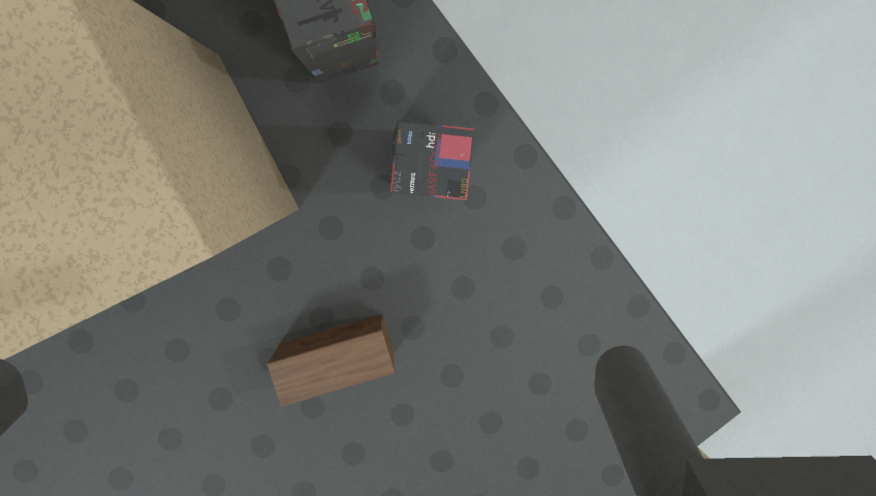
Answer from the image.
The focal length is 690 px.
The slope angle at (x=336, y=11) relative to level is 0°.
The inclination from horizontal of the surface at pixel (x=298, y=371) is 0°.
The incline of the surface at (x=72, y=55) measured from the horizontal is 0°.
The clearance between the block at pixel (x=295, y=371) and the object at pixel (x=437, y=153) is 3.3 inches.
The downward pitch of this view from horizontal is 82°.
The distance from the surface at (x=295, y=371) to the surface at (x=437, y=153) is 6.3 inches.
